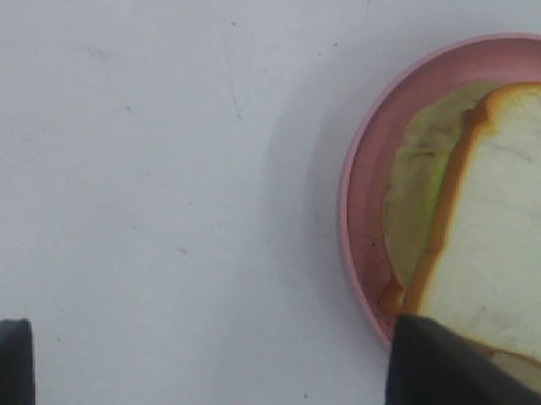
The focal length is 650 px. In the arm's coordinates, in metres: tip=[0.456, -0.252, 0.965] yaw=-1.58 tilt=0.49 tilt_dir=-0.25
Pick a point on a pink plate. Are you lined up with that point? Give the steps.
Pink plate: at (363, 188)
Spot straight below the gripper: (147, 304)
Offset right in the picture ~ 0.113 m
Offset up in the picture ~ 0.061 m
Picture right, in the arm's axes = (cos(yaw), sin(yaw)) = (cos(-1.58), sin(-1.58)) = (-0.009, -1.000)
Picture up, in the arm's axes = (-sin(yaw), cos(yaw)) = (1.000, -0.009)
Move = offset right * picture right + offset up * picture up = 0.113 * (-0.009, -1.000) + 0.061 * (1.000, -0.009) = (0.060, -0.114) m
Goal = tip + move = (0.456, -0.252) + (0.060, -0.114) = (0.516, -0.366) m
Distance to move = sqrt(0.060**2 + (-0.114)**2) = 0.129 m
Lined up (within 0.02 m)? 0.129 >= 0.02, so no
